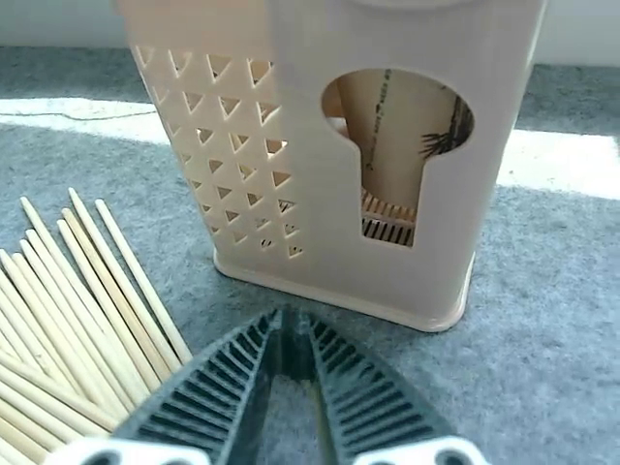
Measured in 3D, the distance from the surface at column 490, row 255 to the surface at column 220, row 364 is 19.3 cm.
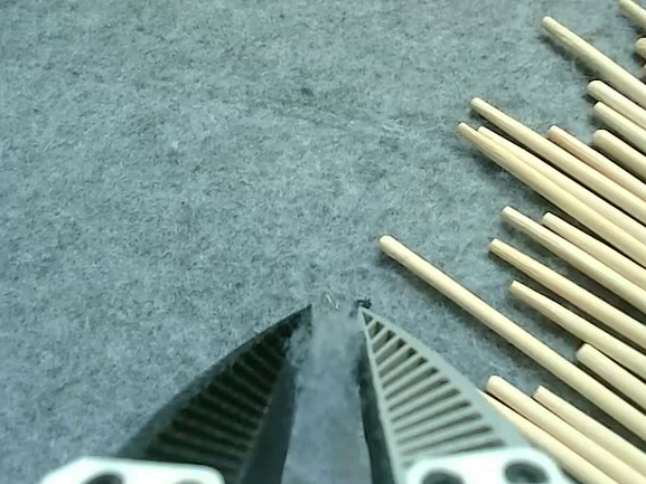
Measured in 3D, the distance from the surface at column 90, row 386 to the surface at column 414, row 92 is 16.6 cm.
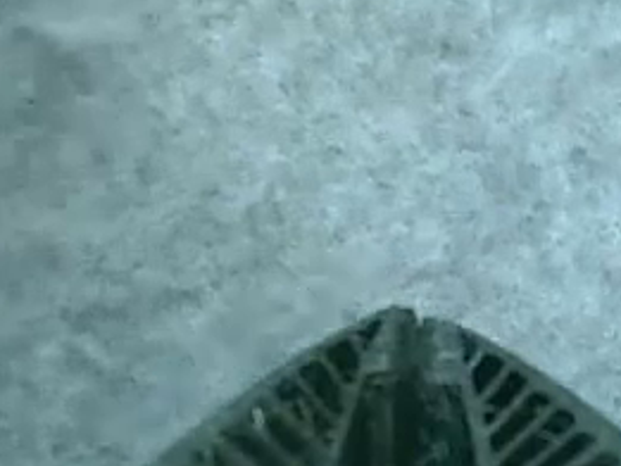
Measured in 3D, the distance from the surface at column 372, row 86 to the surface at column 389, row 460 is 7.3 cm.
